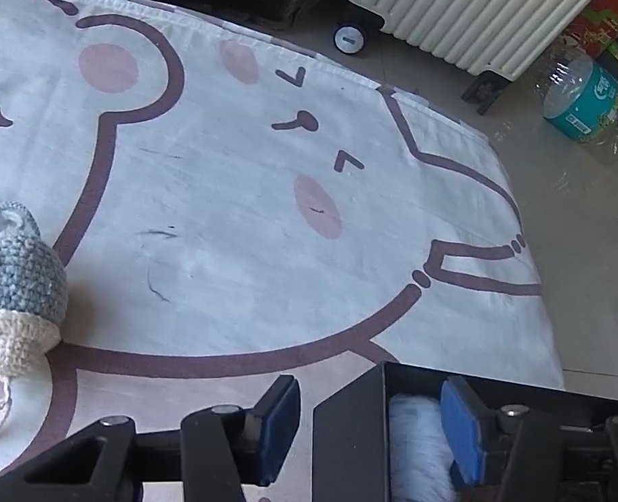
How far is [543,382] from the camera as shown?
0.329m

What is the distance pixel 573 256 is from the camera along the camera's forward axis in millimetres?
757

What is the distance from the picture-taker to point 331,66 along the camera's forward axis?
397 mm

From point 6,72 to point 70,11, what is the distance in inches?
3.04

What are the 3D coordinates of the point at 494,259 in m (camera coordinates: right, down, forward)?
(0.144, 0.006, 0.376)

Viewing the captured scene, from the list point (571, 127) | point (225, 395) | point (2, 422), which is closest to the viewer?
point (2, 422)

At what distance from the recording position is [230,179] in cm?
30.9

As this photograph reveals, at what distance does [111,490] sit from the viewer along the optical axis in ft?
0.232

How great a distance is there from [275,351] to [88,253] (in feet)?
0.361

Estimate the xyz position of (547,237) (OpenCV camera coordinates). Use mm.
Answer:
(380, -25, 748)

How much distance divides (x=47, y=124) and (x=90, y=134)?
2.9cm

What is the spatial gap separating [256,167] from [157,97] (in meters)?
0.085

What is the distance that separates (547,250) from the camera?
2.386 feet

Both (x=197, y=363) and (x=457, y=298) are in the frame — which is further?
(x=457, y=298)

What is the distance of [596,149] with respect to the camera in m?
0.982

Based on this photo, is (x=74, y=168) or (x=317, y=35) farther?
(x=317, y=35)

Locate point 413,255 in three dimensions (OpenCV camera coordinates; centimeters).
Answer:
(7.1, 0.3, 33.9)

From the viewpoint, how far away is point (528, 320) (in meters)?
0.355

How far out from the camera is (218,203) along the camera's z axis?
0.295 m

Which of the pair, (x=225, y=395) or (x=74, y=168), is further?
(x=74, y=168)

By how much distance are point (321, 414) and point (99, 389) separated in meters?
0.107

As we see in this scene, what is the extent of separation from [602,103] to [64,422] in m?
1.051

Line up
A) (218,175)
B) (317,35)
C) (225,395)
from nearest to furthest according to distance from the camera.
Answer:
1. (225,395)
2. (218,175)
3. (317,35)
